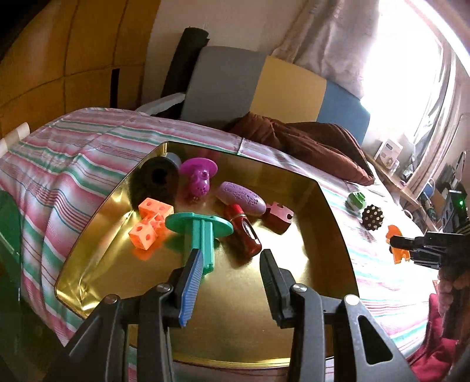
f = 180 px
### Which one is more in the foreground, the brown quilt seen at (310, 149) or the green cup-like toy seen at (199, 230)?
The green cup-like toy, by the look of it.

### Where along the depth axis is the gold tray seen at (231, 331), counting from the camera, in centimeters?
That's 14.5 centimeters.

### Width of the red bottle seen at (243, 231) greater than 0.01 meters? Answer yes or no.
yes

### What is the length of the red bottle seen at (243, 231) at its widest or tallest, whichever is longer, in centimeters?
close to 7.2 centimeters

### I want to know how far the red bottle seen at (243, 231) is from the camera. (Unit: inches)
Looks like 8.3 inches.

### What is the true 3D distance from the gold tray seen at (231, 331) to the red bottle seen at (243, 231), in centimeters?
Approximately 11.3 centimeters.

